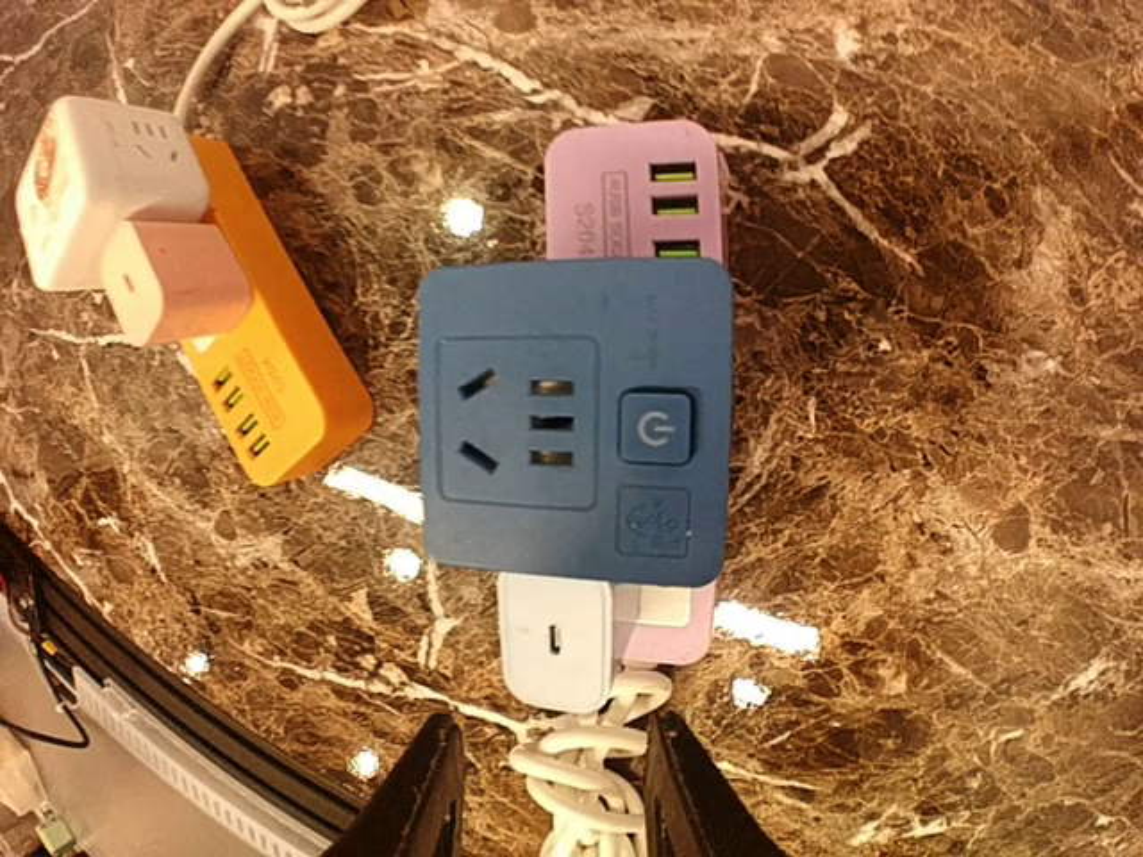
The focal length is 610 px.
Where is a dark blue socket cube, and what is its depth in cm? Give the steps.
Pixel: (577, 375)
Edge pixels: (576, 261), (576, 577)
Size in pixels = 577 - 261 = 316 px
Actual size ≈ 5.8 cm
Distance = focal length * actual size / size in pixels = 610 * 5.8 / 316 = 11.2 cm
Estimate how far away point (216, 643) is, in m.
0.29
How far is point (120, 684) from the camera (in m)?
0.34
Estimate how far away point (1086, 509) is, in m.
0.15
